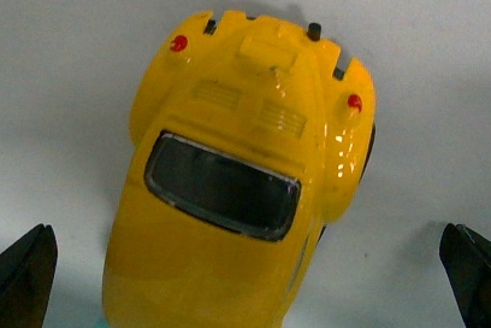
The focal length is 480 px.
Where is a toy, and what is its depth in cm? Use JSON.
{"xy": [236, 203], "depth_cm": 7.7}
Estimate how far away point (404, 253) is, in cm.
10.3
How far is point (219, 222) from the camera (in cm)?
7.7
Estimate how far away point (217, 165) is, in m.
0.08
